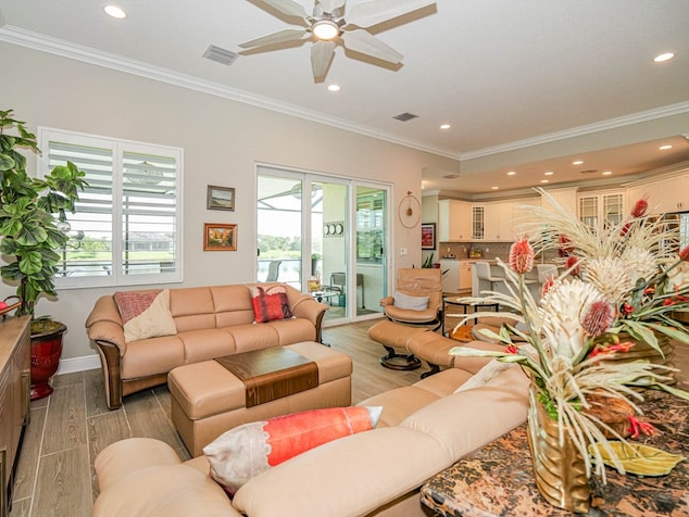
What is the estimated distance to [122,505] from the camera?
803mm

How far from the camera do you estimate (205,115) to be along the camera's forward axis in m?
4.15

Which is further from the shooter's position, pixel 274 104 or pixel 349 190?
pixel 349 190

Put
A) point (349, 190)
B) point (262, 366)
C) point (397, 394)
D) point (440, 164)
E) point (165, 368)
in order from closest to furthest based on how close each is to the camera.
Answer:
point (397, 394) < point (262, 366) < point (165, 368) < point (349, 190) < point (440, 164)

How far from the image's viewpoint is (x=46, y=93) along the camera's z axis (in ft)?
10.8

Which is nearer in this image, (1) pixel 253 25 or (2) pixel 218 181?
(1) pixel 253 25

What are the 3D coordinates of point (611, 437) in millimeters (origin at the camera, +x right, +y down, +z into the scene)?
(682, 457, 891)

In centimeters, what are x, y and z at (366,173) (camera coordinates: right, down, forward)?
(36, -140, 569)

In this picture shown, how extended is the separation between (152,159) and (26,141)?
118 centimetres

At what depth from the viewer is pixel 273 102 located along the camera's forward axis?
459 cm

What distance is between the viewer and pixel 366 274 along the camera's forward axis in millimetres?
6107

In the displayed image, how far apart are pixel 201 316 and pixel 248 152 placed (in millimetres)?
2192

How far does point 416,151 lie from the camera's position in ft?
20.9

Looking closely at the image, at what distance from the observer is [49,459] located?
2.07 metres

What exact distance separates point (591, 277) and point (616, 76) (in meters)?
4.24

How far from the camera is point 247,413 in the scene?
2.17 meters

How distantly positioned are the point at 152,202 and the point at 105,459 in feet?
10.8

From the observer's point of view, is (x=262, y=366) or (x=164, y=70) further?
(x=164, y=70)

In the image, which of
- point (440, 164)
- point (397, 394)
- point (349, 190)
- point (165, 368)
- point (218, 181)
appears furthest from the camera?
point (440, 164)

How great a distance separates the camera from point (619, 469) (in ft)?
1.90

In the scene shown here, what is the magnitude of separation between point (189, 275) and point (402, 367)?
2.64 m

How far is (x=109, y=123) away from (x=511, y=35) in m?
3.98

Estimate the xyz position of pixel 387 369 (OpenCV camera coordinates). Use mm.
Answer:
(442, 1151, 3591)
